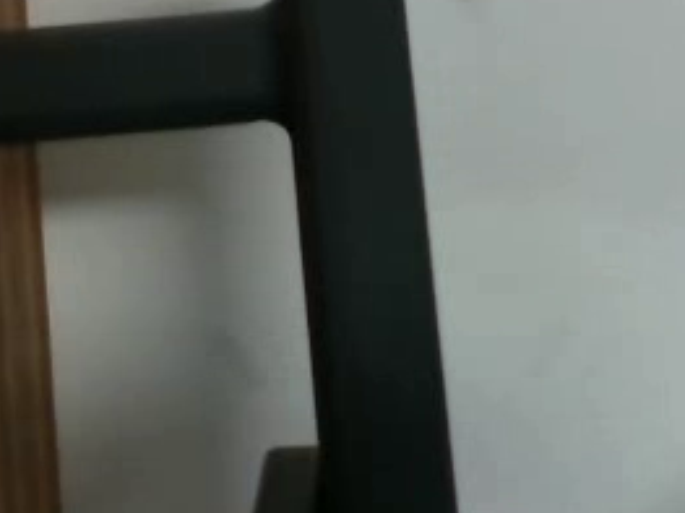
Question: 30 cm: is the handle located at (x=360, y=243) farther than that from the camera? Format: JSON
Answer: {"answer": false}

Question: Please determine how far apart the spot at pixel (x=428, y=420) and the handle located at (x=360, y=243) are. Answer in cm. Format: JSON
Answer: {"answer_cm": 2.1}

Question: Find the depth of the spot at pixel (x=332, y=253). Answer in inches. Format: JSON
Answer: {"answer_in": 6.7}

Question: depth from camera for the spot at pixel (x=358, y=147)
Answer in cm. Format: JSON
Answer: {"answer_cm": 17.3}

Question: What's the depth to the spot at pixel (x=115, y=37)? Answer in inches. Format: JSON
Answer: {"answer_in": 7.2}

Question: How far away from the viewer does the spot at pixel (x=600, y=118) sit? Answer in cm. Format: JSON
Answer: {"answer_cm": 23.5}

